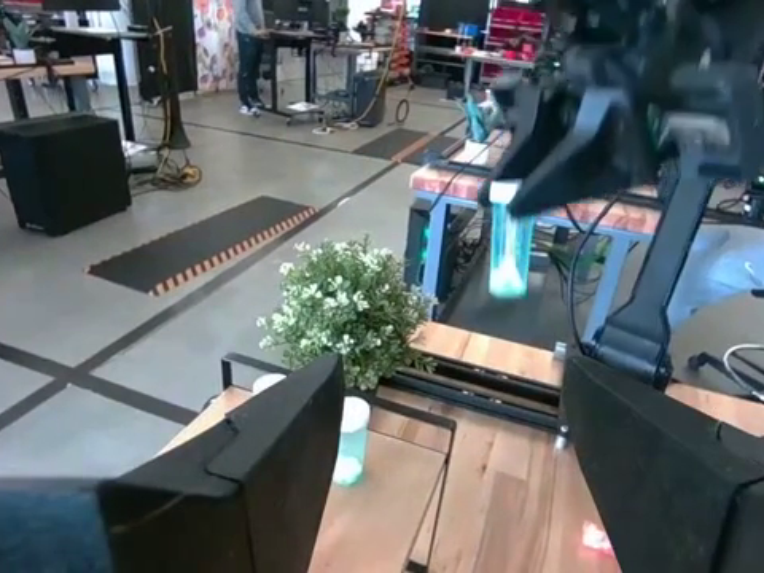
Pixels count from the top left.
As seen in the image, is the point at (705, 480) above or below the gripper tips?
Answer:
The point at (705, 480) appears below the gripper tips in the image.
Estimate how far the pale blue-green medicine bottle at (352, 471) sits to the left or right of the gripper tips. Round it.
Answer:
My estimate is 6 centimetres left.
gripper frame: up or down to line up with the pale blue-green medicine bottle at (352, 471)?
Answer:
Move the gripper down.
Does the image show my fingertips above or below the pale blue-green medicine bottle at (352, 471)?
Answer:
The fingertips appear above the pale blue-green medicine bottle at (352, 471) in the image.
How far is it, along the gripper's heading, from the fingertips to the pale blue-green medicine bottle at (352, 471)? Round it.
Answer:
Around 20 centimetres to go.
